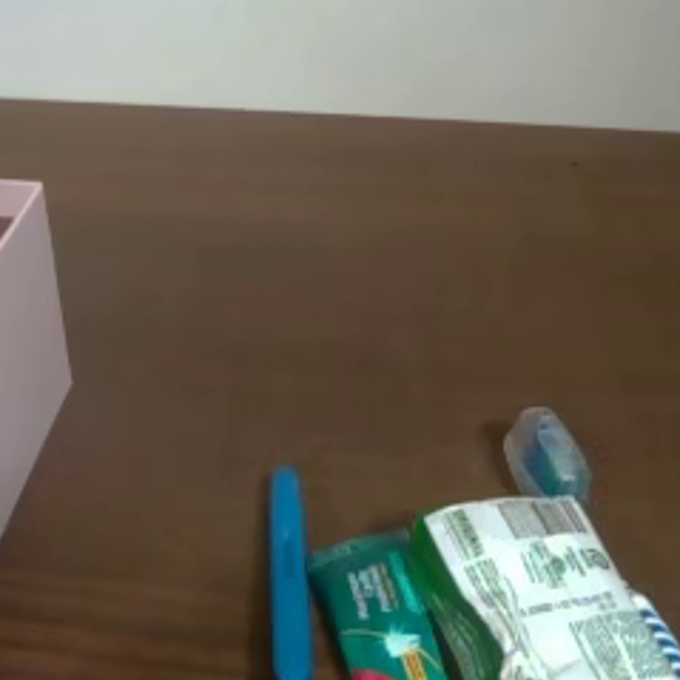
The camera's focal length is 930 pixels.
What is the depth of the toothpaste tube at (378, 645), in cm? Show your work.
True size ≈ 2.6 cm
Edge pixels: (343, 657), (430, 630)
Apparent size = √((430 − 343)² + (657 − 630)²) = 91 px
Depth = focal length × true size / apparent size = 930 × 2.6 / 91 = 26.6 cm
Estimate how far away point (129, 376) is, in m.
0.383
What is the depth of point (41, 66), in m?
0.626
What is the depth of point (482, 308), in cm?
43.1
